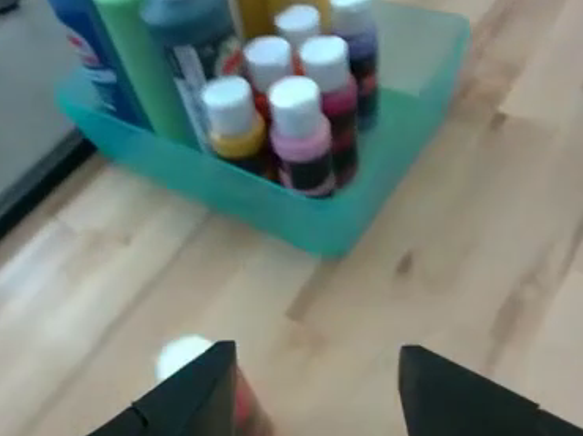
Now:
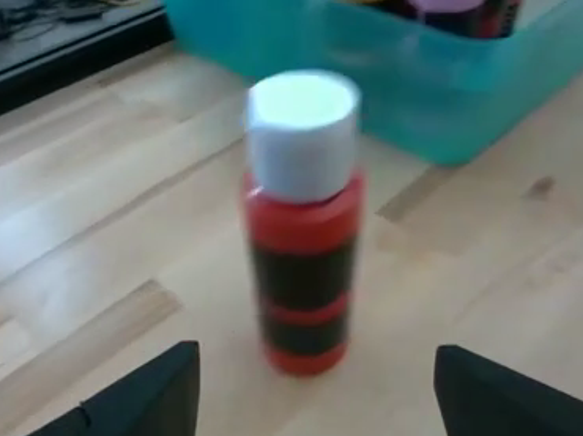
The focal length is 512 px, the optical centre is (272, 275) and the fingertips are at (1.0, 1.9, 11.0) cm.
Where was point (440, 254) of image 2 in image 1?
[333, 344]
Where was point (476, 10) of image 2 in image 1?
[325, 151]
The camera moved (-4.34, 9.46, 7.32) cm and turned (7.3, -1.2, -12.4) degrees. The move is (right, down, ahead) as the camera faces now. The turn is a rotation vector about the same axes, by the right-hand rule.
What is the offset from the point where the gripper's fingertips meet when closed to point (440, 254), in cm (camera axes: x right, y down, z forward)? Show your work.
In image 1: (333, 344)
Lens distortion: small
With the camera's turn undone = (333, 344) rotated by (-7.3, 1.2, 12.4) degrees = (322, 425)
Shift in y = 425 - 254 = 171 px
Pixels from centre = 425 - 275 = 150 px
Depth = (focal length × move down - pixels from centre × move ahead) / shift = (512 × 9.46 - 150 × 7.32) / 171 = (4843.52 - 1098) / 171 = 3745.52 / 171 = 21.9 cm
Right of the camera = (x - centre x) × depth / focal length = (440 - 272) × 21.9 / 512 = 7.2 cm
Down from the camera = (y - centre y) × depth / focal length = (254 - 275) × 21.9 / 512 = -0.9 cm
Offset = (right, down, depth) - fingertips = (7.2, -0.9, 21.9) - (1.0, 1.9, 11.0) = (6.2, -2.8, 10.9) cm
Between the fingers? no
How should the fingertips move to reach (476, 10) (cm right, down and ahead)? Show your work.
In image 1: (325, 151)
Lens distortion: small
With the camera's turn undone = (325, 151) rotated by (-7.3, 1.2, 12.4) degrees = (353, 233)
Shift in y = 233 - 10 = 223 px
Pixels from centre = 233 - 275 = -42 px
Depth = (focal length × move down - pixels from centre × move ahead) / shift = (512 × 9.46 - (-42) × 7.32) / 223 = (4843.52 - (-307.44)) / 223 = 5150.96 / 223 = 23.1 cm
Right of the camera ≈ 9.3 cm
Down from the camera ≈ -12.1 cm
Offset = (right, down, depth) - fingertips = (9.3, -12.1, 23.1) - (1.0, 1.9, 11.0) = (8.3, -14.0, 12.1) cm
Between the fingers? no
